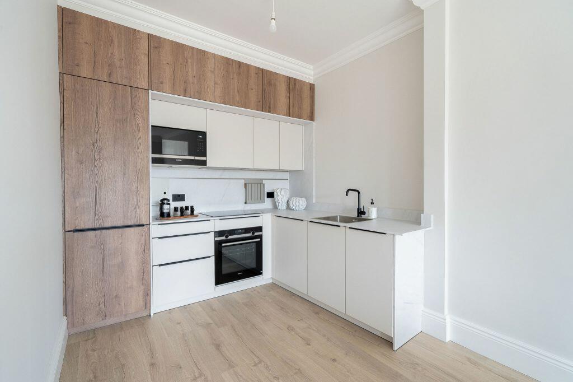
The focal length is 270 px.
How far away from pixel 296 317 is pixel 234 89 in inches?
95.0

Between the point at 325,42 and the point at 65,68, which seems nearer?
the point at 65,68

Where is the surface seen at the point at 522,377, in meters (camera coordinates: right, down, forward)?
(1.49, 1.17, 1.71)

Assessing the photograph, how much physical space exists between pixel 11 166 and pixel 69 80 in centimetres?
148

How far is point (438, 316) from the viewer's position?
2.17m

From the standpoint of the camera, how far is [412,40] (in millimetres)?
2574

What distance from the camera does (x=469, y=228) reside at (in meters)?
2.05

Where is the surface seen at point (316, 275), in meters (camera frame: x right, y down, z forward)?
(0.30, 0.83, 2.68)

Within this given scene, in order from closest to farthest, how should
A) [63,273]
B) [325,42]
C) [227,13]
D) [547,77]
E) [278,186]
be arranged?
[547,77]
[63,273]
[227,13]
[325,42]
[278,186]

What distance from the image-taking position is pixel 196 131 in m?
2.84

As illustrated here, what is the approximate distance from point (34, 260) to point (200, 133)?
6.02 feet

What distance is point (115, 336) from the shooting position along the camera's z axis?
7.12ft

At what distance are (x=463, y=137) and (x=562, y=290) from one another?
1.14 m

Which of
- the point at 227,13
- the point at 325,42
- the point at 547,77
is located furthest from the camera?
the point at 325,42

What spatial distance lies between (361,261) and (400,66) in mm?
1927

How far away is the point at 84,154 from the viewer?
7.26 ft

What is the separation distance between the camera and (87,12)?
234cm

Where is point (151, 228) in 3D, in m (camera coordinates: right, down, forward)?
(-1.24, 0.35, 2.50)

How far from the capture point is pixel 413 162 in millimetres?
2592

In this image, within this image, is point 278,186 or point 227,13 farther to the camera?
point 278,186

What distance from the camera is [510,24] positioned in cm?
184

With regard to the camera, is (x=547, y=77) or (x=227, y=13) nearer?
(x=547, y=77)

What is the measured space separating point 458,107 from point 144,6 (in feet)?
9.41
